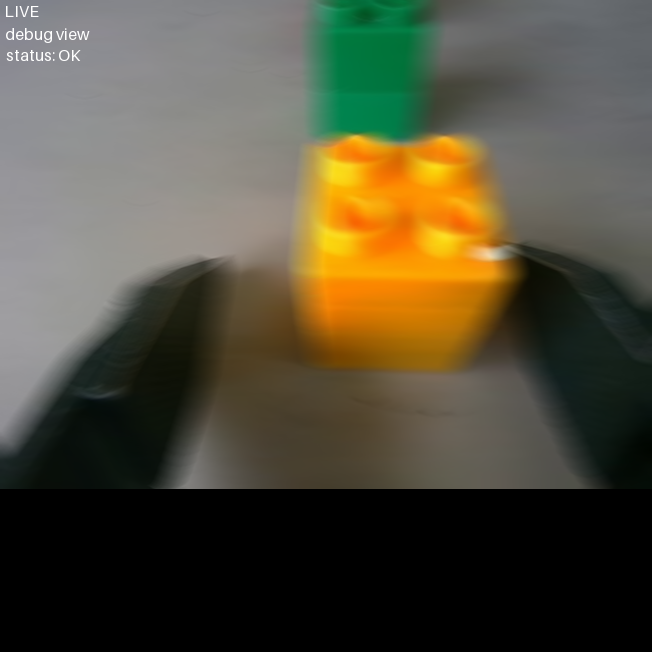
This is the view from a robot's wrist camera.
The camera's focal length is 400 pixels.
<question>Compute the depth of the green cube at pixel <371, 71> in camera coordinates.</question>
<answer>12.1 centimetres</answer>
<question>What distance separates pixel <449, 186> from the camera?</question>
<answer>8.0 centimetres</answer>
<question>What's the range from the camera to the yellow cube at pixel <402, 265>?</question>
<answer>6.8 centimetres</answer>
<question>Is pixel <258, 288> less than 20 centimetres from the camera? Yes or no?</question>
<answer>yes</answer>
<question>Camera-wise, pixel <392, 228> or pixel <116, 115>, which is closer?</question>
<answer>pixel <392, 228></answer>
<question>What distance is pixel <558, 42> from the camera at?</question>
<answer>17.5 centimetres</answer>
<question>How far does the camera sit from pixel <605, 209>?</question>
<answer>11.5 centimetres</answer>
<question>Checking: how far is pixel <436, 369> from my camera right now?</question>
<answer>9.1 centimetres</answer>
